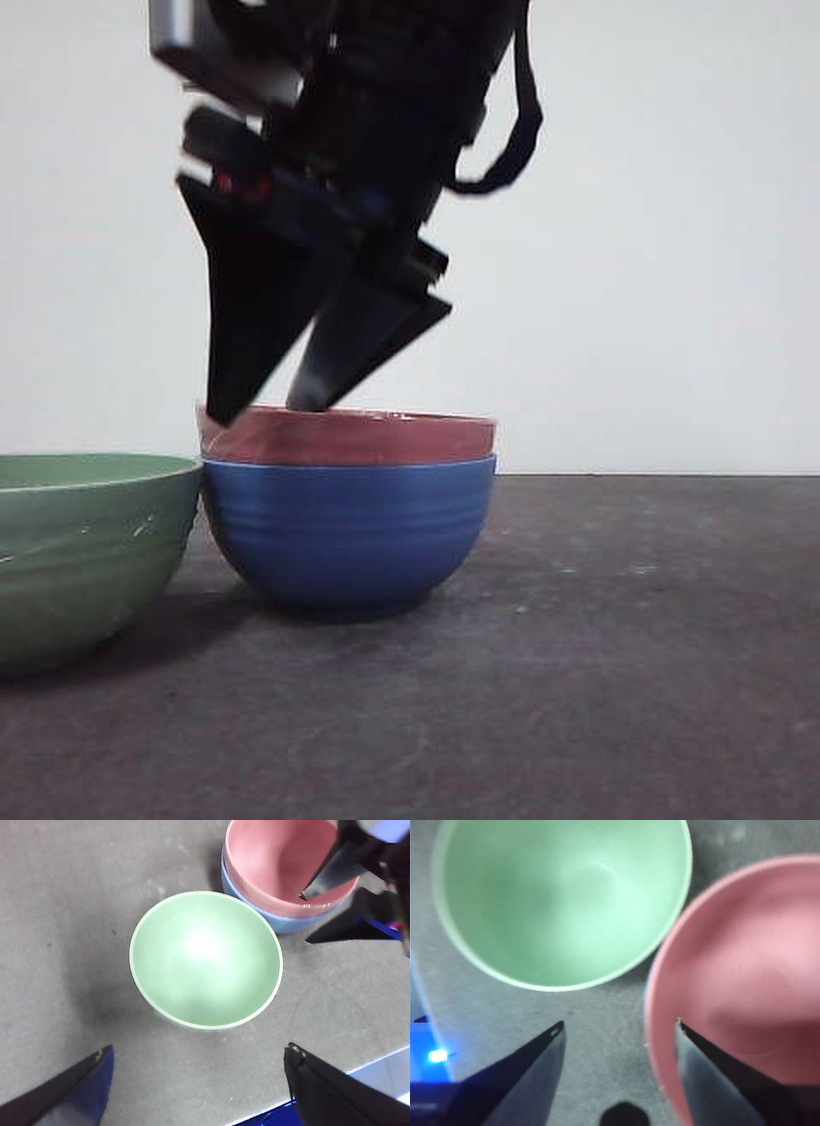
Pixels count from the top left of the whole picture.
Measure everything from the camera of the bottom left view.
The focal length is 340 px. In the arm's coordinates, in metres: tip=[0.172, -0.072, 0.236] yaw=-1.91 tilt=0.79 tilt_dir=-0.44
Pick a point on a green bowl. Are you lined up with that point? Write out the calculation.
Green bowl: at (206, 959)
Where the gripper would land if lowered straight down: (177, 1109)
Error right in the picture ≈ 0.030 m
Error up in the picture ≈ 0.162 m
Picture right, in the arm's axes = (cos(yaw), sin(yaw)) = (cos(-1.91), sin(-1.91)) = (-0.333, -0.943)
Picture up, in the arm's axes = (-sin(yaw), cos(yaw)) = (0.943, -0.333)
Move = error right × picture right + error up × picture up = 0.030 × (-0.333, -0.943) + 0.162 × (0.943, -0.333) = (0.143, -0.082) m
New position = tip + move = (0.172, -0.072) + (0.143, -0.082) = (0.315, -0.154) m
Distance to move = √(0.143² + (-0.082)²) = 0.165 m
Lined up (within 0.02 m)? 0.165 ≥ 0.02, so no
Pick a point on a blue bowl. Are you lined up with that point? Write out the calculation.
Blue bowl: at (277, 920)
Where the gripper would land if lowered straight down: (177, 1109)
Error right in the picture ≈ 0.099 m
Error up in the picture ≈ 0.182 m
Picture right, in the arm's axes = (cos(yaw), sin(yaw)) = (cos(-1.91), sin(-1.91)) = (-0.333, -0.943)
Picture up, in the arm's axes = (-sin(yaw), cos(yaw)) = (0.943, -0.333)
Move = error right × picture right + error up × picture up = 0.099 × (-0.333, -0.943) + 0.182 × (0.943, -0.333) = (0.139, -0.154) m
New position = tip + move = (0.172, -0.072) + (0.139, -0.154) = (0.311, -0.226) m
Distance to move = √(0.139² + (-0.154)²) = 0.207 m
Lined up (within 0.02 m)? 0.207 ≥ 0.02, so no
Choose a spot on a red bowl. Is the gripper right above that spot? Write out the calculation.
Red bowl: at (275, 851)
Where the gripper would land if lowered straight down: (177, 1109)
Error right in the picture ≈ 0.115 m
Error up in the picture ≈ 0.306 m
Picture right, in the arm's axes = (cos(yaw), sin(yaw)) = (cos(-1.91), sin(-1.91)) = (-0.333, -0.943)
Picture up, in the arm's axes = (-sin(yaw), cos(yaw)) = (0.943, -0.333)
Move = error right × picture right + error up × picture up = 0.115 × (-0.333, -0.943) + 0.306 × (0.943, -0.333) = (0.250, -0.210) m
New position = tip + move = (0.172, -0.072) + (0.250, -0.210) = (0.422, -0.282) m
Distance to move = √(0.250² + (-0.210)²) = 0.326 m
Lined up (within 0.02 m)? 0.326 ≥ 0.02, so no
